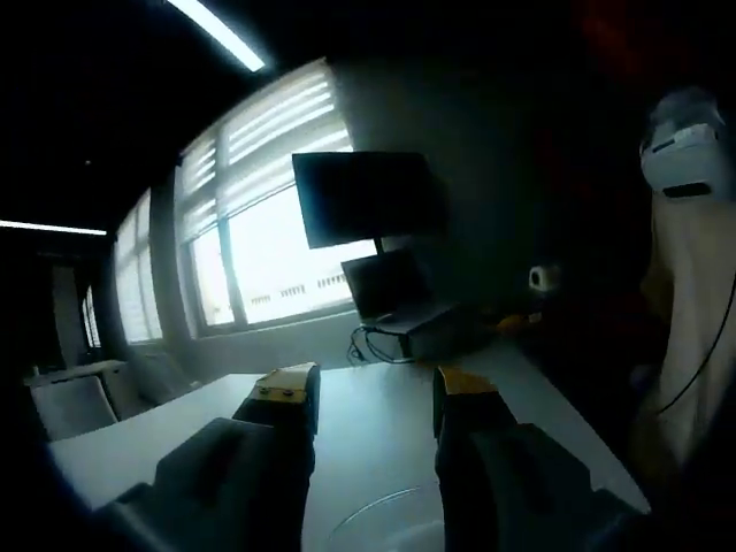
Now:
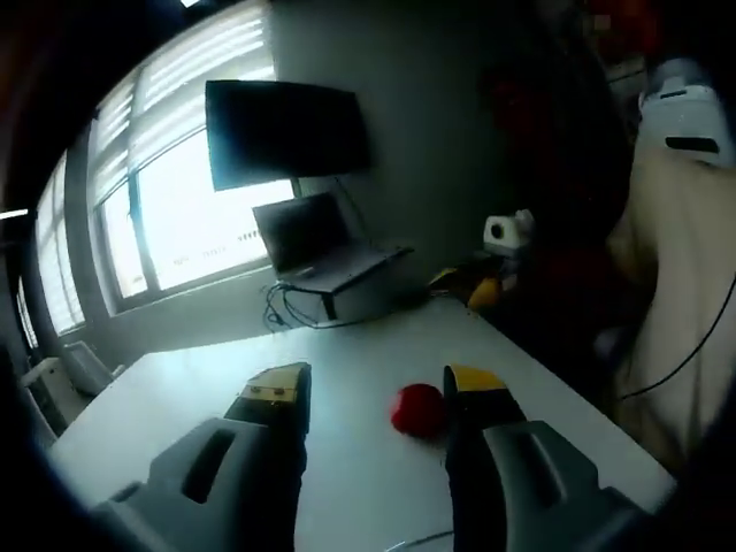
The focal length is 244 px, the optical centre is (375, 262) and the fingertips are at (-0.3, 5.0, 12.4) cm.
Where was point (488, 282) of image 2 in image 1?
[514, 317]
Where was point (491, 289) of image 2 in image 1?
[516, 322]
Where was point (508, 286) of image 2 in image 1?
[533, 320]
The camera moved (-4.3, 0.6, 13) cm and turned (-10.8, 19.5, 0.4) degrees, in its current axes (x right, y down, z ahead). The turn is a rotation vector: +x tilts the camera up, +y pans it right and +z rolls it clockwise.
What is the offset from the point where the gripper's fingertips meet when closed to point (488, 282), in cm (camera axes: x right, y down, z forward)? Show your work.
Match in image 1: (514, 317)
Lens distortion: too large to triangulate
Estimated depth ≈ 30.6 cm
Right of the camera ≈ 15.3 cm
Down from the camera ≈ 2.7 cm
From the fingertips = (right, down, depth) − fingertips = (15.3, 2.7, 30.6) − (-0.3, 5.0, 12.4) = (15.6, -2.3, 18.2) cm
If I closed now, would that point be between the fingertips? no
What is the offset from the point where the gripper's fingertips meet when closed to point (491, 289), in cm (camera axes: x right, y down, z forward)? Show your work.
Match in image 1: (516, 322)
Lens distortion: too large to triangulate
Estimated depth ≈ 29.4 cm
Right of the camera ≈ 15.3 cm
Down from the camera ≈ 3.5 cm
From the fingertips = (right, down, depth) − fingertips = (15.3, 3.5, 29.4) − (-0.3, 5.0, 12.4) = (15.6, -1.5, 17.0) cm
If I closed now, would that point be between the fingertips? no
